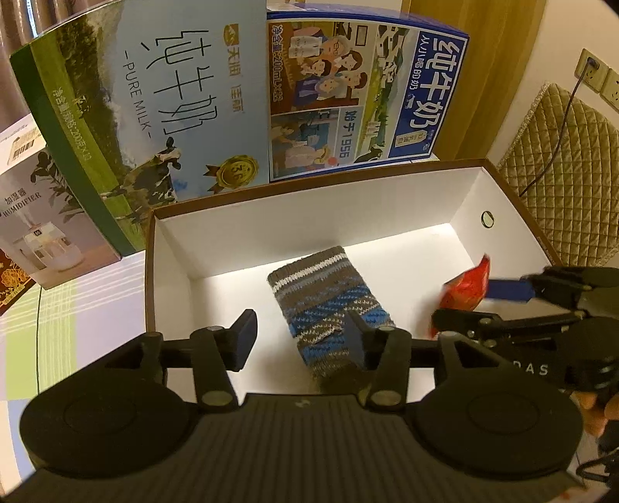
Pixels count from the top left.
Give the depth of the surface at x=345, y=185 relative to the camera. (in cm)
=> 24.1
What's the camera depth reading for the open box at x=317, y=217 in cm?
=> 26.7
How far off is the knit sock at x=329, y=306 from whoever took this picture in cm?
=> 26.8
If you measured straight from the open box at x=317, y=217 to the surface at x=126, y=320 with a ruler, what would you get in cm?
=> 23.3
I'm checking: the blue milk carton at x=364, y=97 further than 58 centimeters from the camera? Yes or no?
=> No
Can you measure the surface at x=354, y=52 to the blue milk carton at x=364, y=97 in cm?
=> 6.5
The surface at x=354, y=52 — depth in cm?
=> 25.8
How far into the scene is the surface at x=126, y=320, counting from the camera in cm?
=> 26.6
